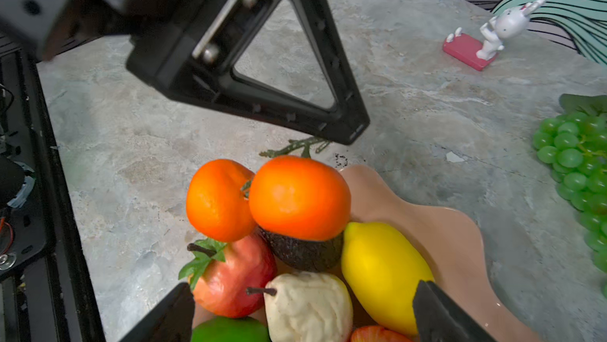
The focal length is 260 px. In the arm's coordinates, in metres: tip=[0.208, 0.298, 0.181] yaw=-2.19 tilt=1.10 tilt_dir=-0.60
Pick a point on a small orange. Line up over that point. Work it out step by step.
Small orange: at (299, 195)
Where the gripper would land: (304, 321)
Error right in the picture: about 0.000 m
Error up in the picture: about 0.028 m
Picture right, in the arm's axes = (cos(yaw), sin(yaw)) = (cos(-2.19), sin(-2.19)) = (-0.580, -0.814)
Picture up, in the arm's axes = (-sin(yaw), cos(yaw)) = (0.814, -0.580)
Move = error right * picture right + error up * picture up = 0.000 * (-0.580, -0.814) + 0.028 * (0.814, -0.580) = (0.023, -0.016) m
New position = tip + move = (0.208, 0.298) + (0.023, -0.016) = (0.231, 0.282) m
Length of the move = sqrt(0.023^2 + (-0.016)^2) = 0.028 m
Lined up before the move (within 0.02 m)? 0.028 >= 0.02, so no
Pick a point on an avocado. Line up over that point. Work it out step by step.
Avocado: at (306, 255)
Where the gripper would land: (304, 321)
Error right in the picture: about 0.002 m
Error up in the picture: about 0.039 m
Picture right, in the arm's axes = (cos(yaw), sin(yaw)) = (cos(-2.19), sin(-2.19)) = (-0.580, -0.814)
Picture up, in the arm's axes = (-sin(yaw), cos(yaw)) = (0.814, -0.580)
Move = error right * picture right + error up * picture up = 0.002 * (-0.580, -0.814) + 0.039 * (0.814, -0.580) = (0.031, -0.024) m
New position = tip + move = (0.208, 0.298) + (0.031, -0.024) = (0.239, 0.274) m
Length of the move = sqrt(0.031^2 + (-0.024)^2) = 0.039 m
Lined up before the move (within 0.02 m)? 0.039 >= 0.02, so no
